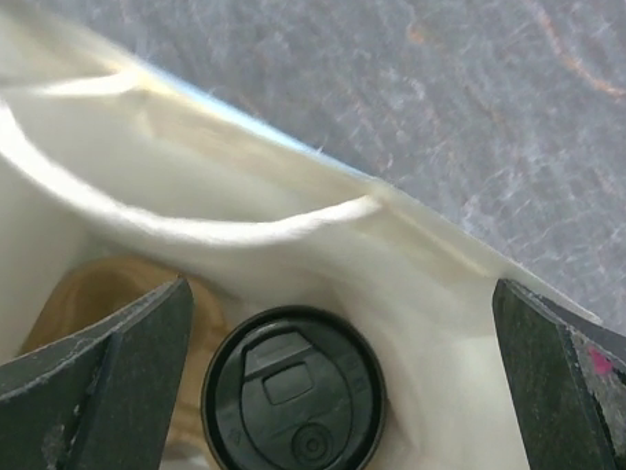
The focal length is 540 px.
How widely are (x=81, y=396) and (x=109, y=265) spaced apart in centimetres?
26.1

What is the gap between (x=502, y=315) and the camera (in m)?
0.143

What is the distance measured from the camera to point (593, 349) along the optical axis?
3.63 inches

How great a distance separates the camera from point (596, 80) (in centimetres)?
51.5

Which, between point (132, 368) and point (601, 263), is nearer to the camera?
point (132, 368)

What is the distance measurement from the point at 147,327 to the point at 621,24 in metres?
0.611

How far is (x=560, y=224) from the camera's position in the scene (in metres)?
0.458

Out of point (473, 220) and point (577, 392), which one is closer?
point (577, 392)

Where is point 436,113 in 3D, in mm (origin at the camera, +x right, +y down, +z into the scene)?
(111, -109, 471)

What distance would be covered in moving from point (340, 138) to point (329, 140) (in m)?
0.010

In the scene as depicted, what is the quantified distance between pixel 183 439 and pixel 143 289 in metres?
0.094

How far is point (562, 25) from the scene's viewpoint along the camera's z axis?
0.529 metres

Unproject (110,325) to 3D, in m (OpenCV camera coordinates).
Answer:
(-0.042, 0.019, 0.116)

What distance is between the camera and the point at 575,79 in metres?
0.511

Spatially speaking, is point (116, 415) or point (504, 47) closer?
point (116, 415)

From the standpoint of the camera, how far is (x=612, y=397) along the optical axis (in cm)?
8.2

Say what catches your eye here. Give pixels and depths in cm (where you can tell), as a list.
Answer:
- tan pulp carrier [84,307]: 32.7 cm
- takeout coffee [295,406]

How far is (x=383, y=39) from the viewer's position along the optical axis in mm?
485
